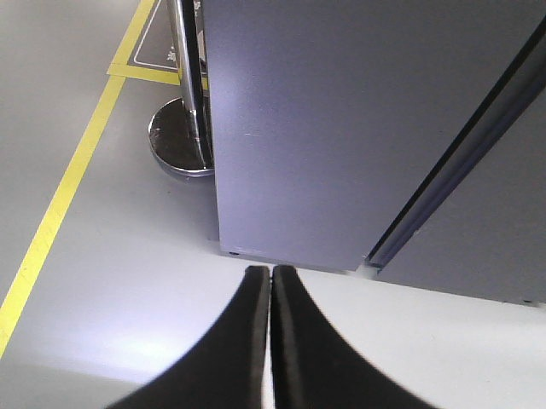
Is the separation between the spot at pixel x=473, y=38 and the camera under 0.2 m?
A: Yes
B: No

B

Depth estimate for the spot at pixel x=506, y=274, please.
A: 0.6 m
B: 1.0 m

B

What's the as-the-crow-flies distance from the spot at pixel x=506, y=274 to the spot at pixel x=85, y=147?
A: 2.1 m
B: 1.2 m

B

am i right that the spot at pixel x=21, y=29 is further from camera than the spot at pixel x=85, y=147
A: No
B: Yes

B

Is the spot at pixel x=106, y=279 further back in the scene than the spot at pixel x=178, y=197?
A: No
B: Yes

A

I want to know how far the spot at pixel x=473, y=38 is from the spot at pixel x=178, y=197.
A: 0.6 m
B: 1.5 m
C: 2.2 m
D: 1.0 m

D

How far does the camera sit from the spot at pixel x=83, y=48?
A: 0.2 m
B: 0.4 m
C: 0.8 m
D: 1.5 m

D

